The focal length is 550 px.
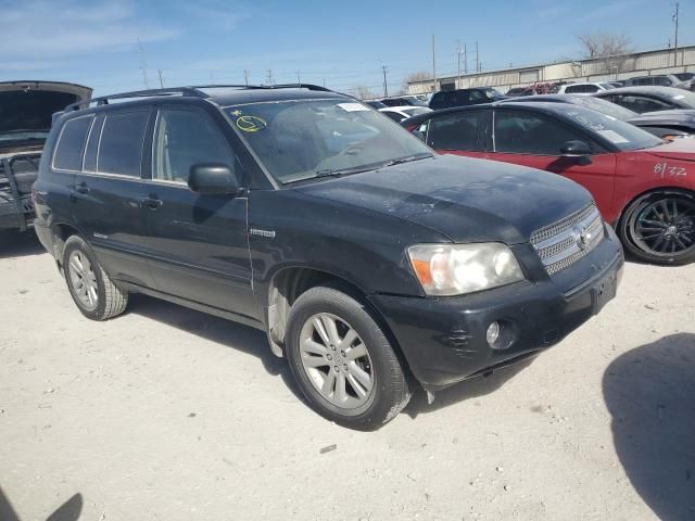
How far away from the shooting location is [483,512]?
2.38 meters

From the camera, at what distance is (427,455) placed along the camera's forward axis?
9.17 feet

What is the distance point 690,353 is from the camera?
350 centimetres

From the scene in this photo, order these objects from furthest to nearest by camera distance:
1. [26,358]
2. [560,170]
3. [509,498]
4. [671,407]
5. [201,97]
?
[560,170], [26,358], [201,97], [671,407], [509,498]

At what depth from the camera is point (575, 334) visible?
3875 millimetres

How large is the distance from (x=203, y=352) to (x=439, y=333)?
90.2 inches

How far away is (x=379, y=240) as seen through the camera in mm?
2631

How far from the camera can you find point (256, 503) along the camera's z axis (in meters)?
2.57

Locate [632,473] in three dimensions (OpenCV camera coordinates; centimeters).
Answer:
(130, 97, 252)

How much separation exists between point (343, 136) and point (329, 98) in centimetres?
55

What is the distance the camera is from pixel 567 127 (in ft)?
18.1

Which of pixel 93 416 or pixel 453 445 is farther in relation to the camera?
pixel 93 416

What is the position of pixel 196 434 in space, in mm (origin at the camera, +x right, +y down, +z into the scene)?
(-861, 991, 3146)

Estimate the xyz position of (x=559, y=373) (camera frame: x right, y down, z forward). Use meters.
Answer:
(1.31, 0.70, 3.40)

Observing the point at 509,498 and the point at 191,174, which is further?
the point at 191,174

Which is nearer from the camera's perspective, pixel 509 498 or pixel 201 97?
pixel 509 498

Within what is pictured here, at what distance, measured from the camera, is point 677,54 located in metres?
55.0

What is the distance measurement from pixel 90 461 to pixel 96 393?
822mm

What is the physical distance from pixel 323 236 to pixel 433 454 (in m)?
1.24

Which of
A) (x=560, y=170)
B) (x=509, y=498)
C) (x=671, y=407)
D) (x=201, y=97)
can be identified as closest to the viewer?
(x=509, y=498)

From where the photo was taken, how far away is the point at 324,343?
3090mm

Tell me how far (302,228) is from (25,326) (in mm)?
3548

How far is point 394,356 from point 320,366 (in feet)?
1.90
